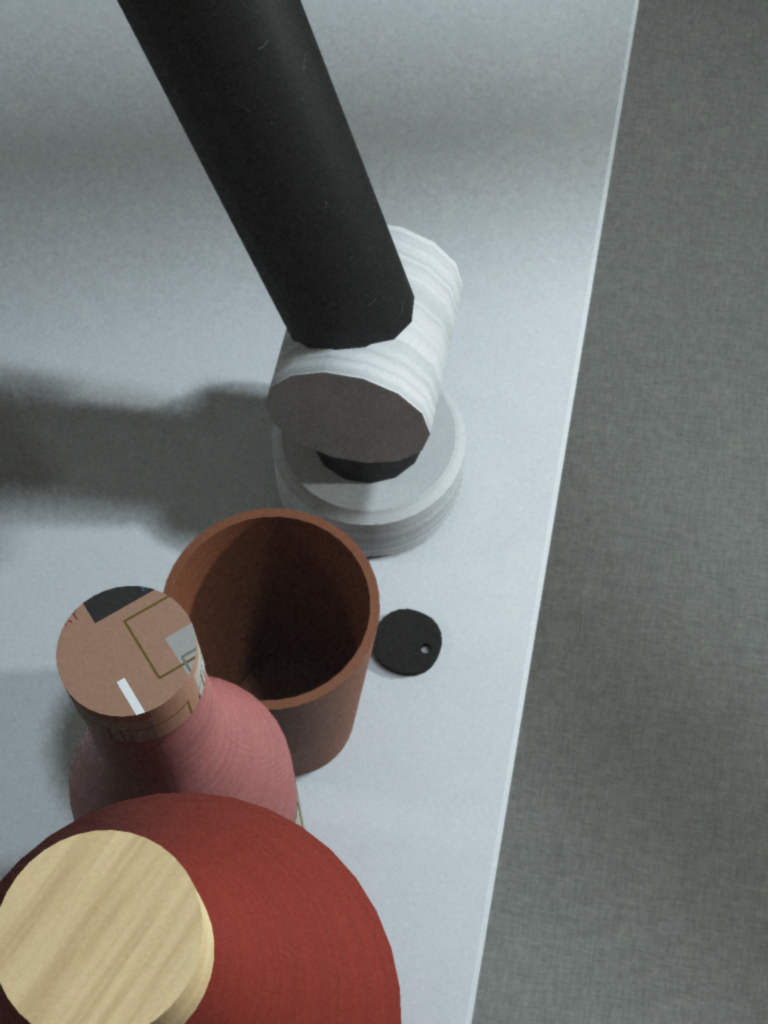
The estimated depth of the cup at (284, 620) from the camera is 540 mm.
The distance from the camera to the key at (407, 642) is 567 mm.
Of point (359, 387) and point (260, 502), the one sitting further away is point (260, 502).
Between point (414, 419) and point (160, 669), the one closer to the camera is point (160, 669).
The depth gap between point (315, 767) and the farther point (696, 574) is 885 mm.
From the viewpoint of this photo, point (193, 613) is 494 mm away.
